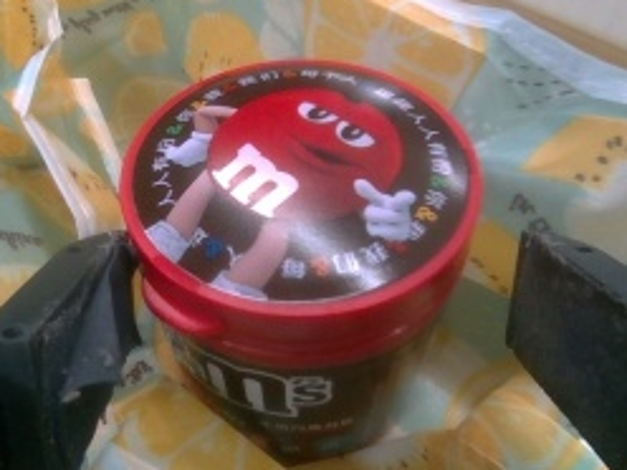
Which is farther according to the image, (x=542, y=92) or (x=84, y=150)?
(x=84, y=150)

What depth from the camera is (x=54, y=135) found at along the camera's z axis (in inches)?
5.62

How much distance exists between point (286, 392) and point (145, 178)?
0.151 feet

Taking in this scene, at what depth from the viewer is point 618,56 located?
18.4 cm

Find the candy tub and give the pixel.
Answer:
(302, 253)

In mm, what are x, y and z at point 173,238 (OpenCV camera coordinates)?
(-20, 1, 76)

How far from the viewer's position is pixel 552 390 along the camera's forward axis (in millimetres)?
90

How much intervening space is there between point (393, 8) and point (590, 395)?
0.086 meters

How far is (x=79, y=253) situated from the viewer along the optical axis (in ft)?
0.263

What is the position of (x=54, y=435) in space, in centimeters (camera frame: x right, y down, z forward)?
(-3.0, 2.3, 6.2)

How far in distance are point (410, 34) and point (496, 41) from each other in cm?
1.8

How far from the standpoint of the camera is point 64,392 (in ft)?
0.210

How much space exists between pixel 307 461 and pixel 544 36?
0.106m

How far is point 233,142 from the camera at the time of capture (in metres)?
0.083

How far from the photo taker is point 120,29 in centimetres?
16.3

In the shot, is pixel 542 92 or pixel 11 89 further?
pixel 11 89

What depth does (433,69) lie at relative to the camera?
0.407 feet

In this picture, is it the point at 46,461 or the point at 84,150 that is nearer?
the point at 46,461
